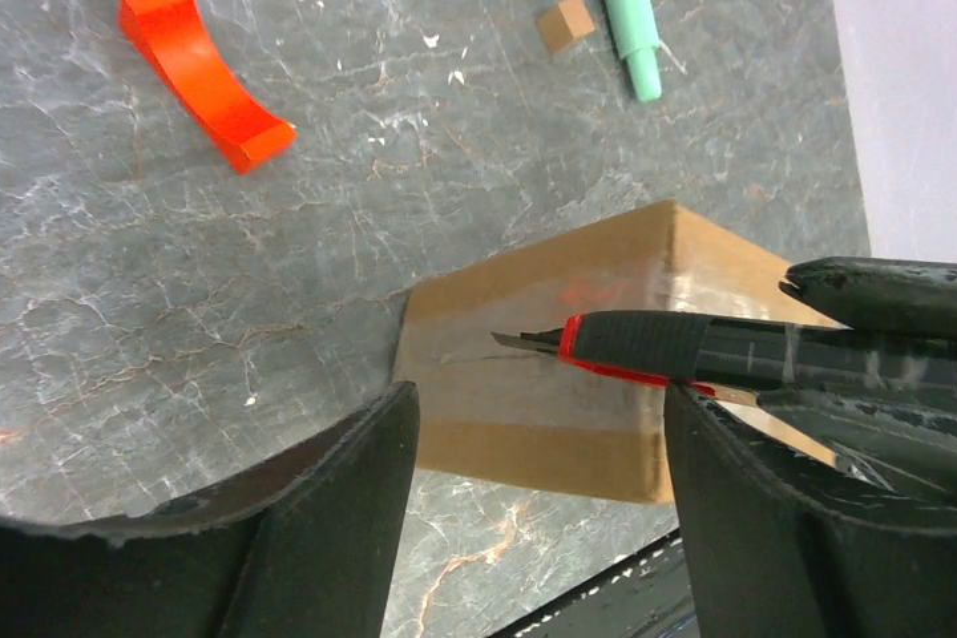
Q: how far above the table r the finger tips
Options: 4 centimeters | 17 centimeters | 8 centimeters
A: 17 centimeters
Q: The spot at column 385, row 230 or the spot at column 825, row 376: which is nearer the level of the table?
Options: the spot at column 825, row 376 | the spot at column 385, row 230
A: the spot at column 385, row 230
